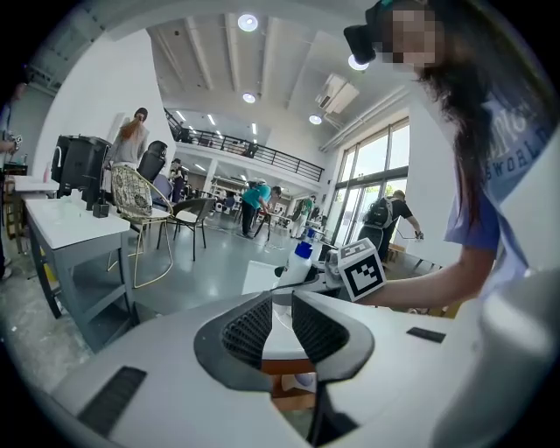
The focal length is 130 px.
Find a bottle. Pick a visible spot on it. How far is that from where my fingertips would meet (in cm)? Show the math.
Where the fingertips would meet: pixel (291, 287), depth ≈ 11.0 cm
Bottle: pixel (298, 263), depth ≈ 22.0 cm
Ahead = object depth − fingertip depth = 22.0 − 11.0 = 11.0 cm
Right of the fingertips ≈ 2.0 cm
Down from the fingertips ≈ 1.0 cm
Straight-line distance = √(ahead² + right² + down²) = √(11.0² + 2.0² + 1.0²) = 11.2 cm
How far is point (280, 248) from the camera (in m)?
2.777
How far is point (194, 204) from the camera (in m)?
1.121
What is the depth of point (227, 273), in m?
1.248
